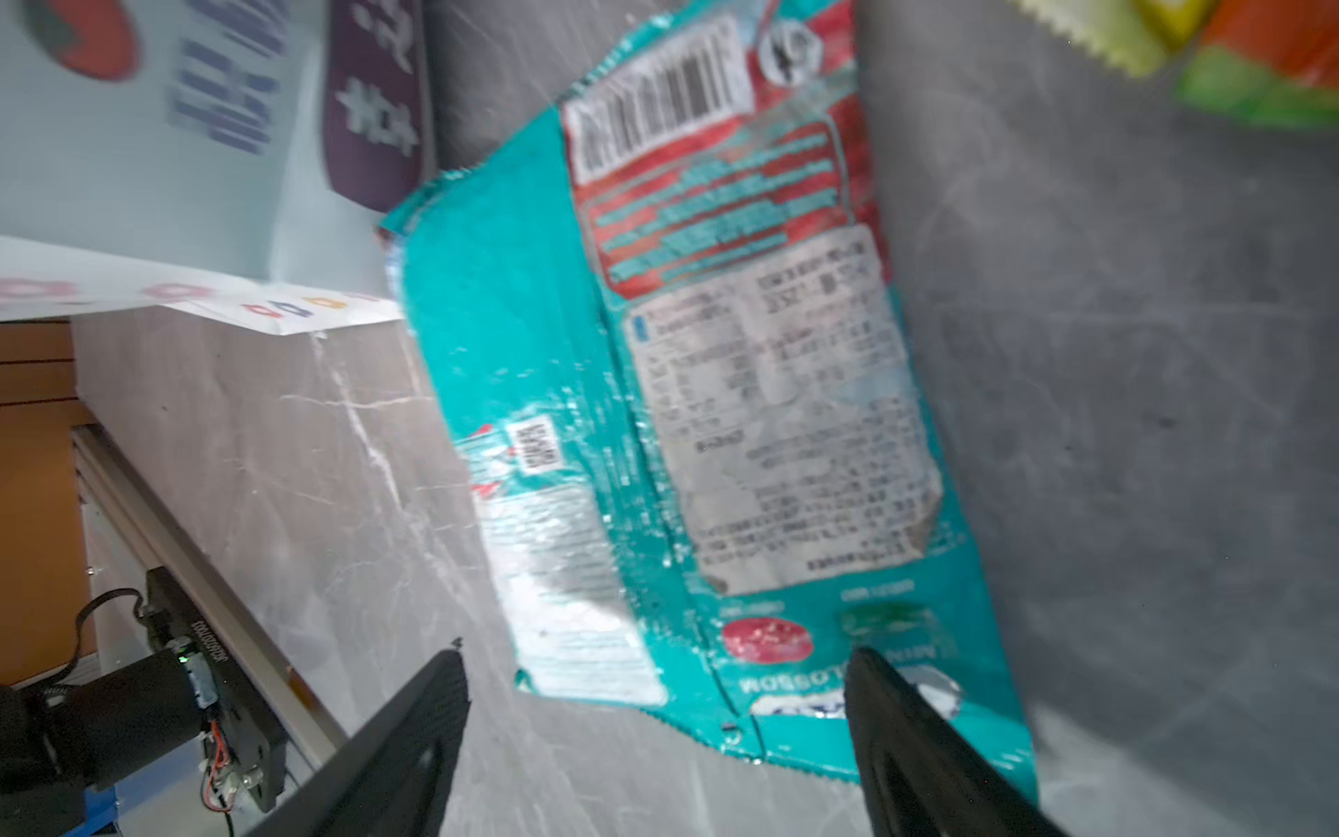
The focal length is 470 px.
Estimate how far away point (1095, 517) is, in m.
0.089
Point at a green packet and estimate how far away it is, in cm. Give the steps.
Position in the image: (653, 298)
Opposite edges: (605, 62), (776, 763)
Apparent span = sqrt((776 - 605)^2 + (763 - 62)^2) = 722 px
Real span: about 14.5 cm
Distance from the camera = focal length * real span / apparent span = 470 * 14.5 / 722 = 9.4 cm
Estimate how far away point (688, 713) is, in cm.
10.9
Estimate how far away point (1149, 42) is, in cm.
6.5
